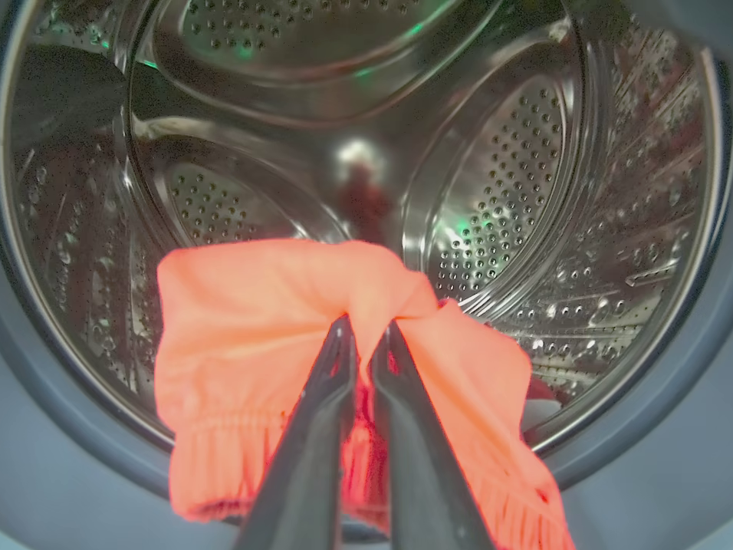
1. In three-dimensional space, how far apart are the spot at (356, 74) and the spot at (120, 397)? Roughly is fine.
33 cm
2. How far is the spot at (18, 211) from me, looking through this camera? Roughly is fine.
15 cm
3. Estimate depth: the spot at (120, 397). Roughly is fine.
20 cm
4. What depth would a depth sensor at the camera report for the spot at (356, 74)? Roughly is fine.
35 cm
5. how far is the spot at (18, 211) from the spot at (110, 530) in real life
Roughly is fine.
14 cm
6. Is the spot at (14, 522) located more distant from the camera compared to the spot at (542, 426)? True or false?
false
7. Could you estimate how far the spot at (110, 530) is from the camera? Roughly is fine.
16 cm
8. Distance of the spot at (432, 200) from camera < 20 cm? True or false?
false
